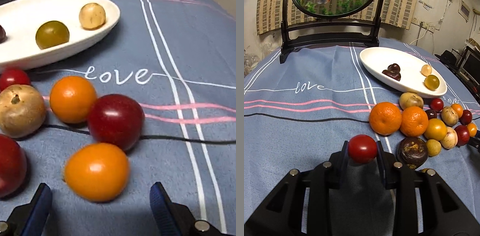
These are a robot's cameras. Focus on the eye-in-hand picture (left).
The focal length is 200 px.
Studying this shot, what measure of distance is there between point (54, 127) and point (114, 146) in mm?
62

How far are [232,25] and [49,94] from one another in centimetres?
37.8

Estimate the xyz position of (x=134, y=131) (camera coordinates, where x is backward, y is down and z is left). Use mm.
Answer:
(-129, 9, -11)

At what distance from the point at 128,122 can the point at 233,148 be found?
9.0cm

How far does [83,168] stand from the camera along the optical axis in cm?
10.7

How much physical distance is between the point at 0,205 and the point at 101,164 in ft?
0.26

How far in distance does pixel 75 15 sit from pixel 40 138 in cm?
23.5

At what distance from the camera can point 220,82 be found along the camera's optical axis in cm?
19.5

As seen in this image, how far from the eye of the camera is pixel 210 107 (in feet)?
0.54

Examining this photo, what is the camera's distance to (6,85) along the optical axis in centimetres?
16.1

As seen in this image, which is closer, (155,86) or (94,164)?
(94,164)

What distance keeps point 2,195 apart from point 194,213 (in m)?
0.12

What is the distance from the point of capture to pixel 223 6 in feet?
3.01

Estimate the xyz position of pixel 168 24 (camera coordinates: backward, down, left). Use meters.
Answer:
(-0.282, -0.144, -0.079)

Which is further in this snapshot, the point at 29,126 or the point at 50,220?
the point at 29,126

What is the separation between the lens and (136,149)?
0.14 metres

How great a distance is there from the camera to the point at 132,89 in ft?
0.61

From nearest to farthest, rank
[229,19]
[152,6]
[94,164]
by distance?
[94,164] < [152,6] < [229,19]

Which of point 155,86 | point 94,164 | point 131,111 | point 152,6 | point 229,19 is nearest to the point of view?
point 94,164

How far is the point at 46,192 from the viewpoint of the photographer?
0.339 feet

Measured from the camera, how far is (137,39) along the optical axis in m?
0.25

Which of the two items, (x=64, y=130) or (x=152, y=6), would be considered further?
(x=152, y=6)

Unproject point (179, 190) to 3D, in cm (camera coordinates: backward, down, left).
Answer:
(-12.3, 4.6, -4.1)
